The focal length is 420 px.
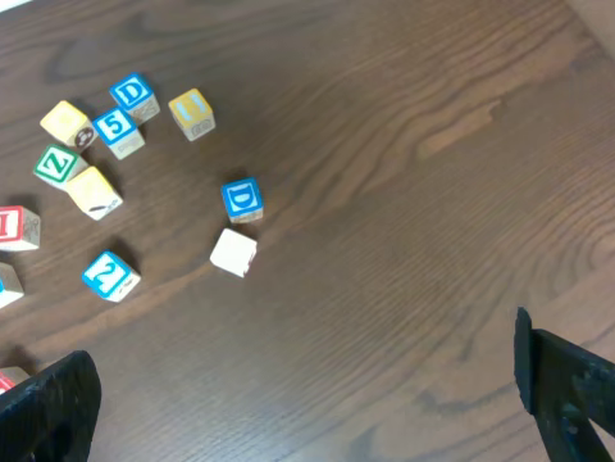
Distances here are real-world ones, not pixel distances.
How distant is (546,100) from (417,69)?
0.486 feet

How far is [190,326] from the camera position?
0.367 m

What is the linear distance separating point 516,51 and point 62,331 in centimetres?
55.4

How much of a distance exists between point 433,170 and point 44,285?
387mm

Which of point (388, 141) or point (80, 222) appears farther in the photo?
point (388, 141)

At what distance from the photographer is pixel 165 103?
0.423 m

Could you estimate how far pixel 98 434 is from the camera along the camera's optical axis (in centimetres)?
33.9

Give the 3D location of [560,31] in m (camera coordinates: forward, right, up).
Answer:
(0.491, 0.298, 0.235)

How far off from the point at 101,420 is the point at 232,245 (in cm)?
18.1

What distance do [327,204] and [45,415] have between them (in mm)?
346

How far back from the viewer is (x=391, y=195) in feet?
1.369

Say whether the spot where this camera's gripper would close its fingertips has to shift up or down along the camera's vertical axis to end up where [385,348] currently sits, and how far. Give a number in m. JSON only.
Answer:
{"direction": "down", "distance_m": 0.071}

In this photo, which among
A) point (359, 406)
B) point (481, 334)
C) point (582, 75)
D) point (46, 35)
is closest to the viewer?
point (359, 406)

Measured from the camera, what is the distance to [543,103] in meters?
0.462

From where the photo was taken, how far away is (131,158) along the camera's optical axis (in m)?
0.403

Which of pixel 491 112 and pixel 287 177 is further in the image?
pixel 491 112

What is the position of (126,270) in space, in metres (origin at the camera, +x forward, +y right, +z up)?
(0.343, -0.151, -0.033)

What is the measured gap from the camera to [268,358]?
14.41 inches

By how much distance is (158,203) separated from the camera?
1.292 ft

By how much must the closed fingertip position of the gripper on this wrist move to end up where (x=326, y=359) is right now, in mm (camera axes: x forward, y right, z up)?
(275, 19, -80)

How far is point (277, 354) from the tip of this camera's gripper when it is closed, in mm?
284

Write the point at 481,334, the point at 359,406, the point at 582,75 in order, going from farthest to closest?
the point at 582,75
the point at 481,334
the point at 359,406

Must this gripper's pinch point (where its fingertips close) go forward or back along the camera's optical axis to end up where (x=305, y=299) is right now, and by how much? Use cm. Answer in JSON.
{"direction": "forward", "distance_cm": 28.7}

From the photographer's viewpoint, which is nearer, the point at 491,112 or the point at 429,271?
the point at 429,271

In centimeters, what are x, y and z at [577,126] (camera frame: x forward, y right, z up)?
(45.7, 29.5, 11.4)

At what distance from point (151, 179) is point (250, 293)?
0.147 metres

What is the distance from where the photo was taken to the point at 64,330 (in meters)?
0.357
